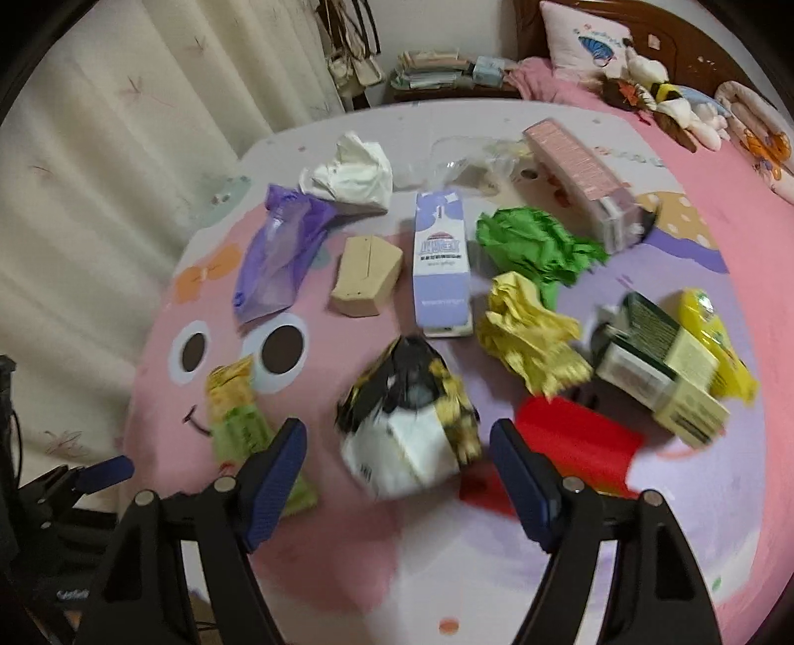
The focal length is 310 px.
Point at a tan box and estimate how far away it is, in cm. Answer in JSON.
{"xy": [367, 278], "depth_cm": 20.6}
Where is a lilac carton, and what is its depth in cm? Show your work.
Position in the image: (442, 263)
Edges: (412, 265), (469, 263)
Apparent size = √((469 − 412)² + (265 − 263)²) = 57 px
Real size ≈ 3.5 cm
Distance from the camera = focal length × real size ÷ apparent size = 310 × 3.5 ÷ 57 = 19.0 cm
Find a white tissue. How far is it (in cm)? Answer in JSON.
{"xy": [358, 169], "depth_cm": 22.3}
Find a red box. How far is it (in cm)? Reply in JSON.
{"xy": [571, 442], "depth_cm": 14.7}
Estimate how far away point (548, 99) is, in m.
0.624
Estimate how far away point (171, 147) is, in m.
0.282
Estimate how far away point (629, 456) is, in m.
0.135
